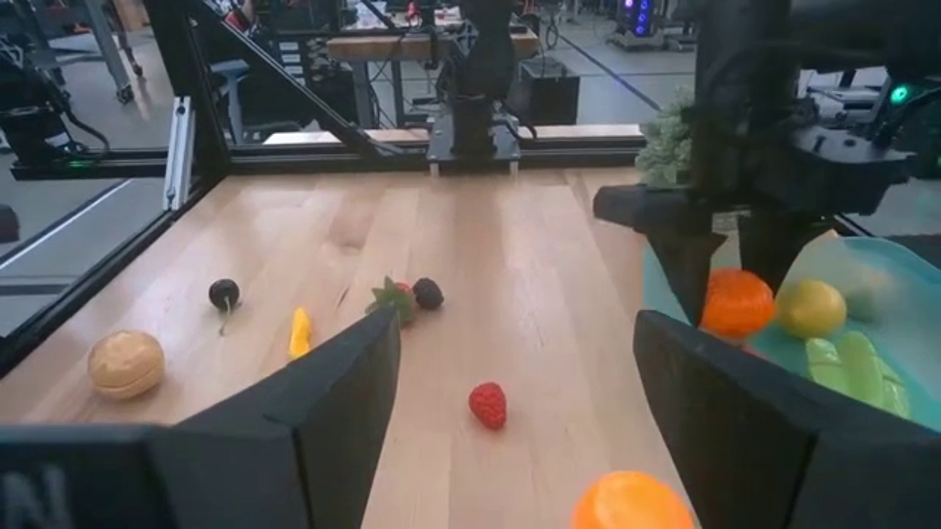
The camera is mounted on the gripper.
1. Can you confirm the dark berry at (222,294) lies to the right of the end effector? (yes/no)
no
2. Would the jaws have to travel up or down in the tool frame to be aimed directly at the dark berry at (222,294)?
It's down in the gripper's frame.
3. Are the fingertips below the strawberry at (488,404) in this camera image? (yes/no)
No.
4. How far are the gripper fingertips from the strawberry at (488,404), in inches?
Distance is 7.9 in.
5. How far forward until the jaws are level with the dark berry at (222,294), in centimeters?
26.5 cm more.
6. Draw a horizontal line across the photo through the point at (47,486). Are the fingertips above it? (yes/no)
Yes.
